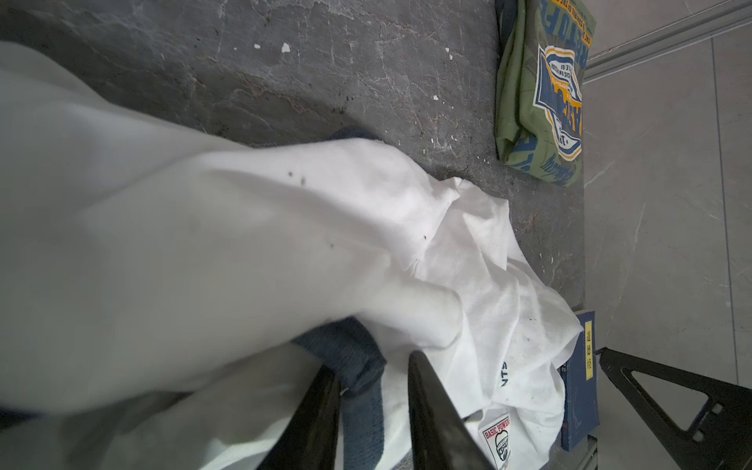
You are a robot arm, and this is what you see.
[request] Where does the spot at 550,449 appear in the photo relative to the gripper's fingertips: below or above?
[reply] below
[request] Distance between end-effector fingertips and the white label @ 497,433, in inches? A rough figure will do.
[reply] 9 inches
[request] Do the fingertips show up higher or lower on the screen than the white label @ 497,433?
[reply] higher
